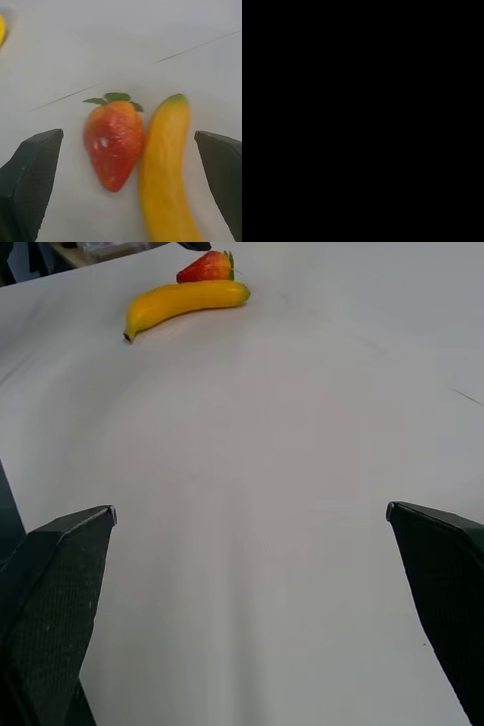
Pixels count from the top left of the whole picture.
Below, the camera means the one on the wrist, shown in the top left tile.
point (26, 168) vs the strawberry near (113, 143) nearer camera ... point (26, 168)
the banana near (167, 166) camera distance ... 158 millimeters
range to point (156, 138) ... 170 millimeters
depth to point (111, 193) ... 167 millimeters
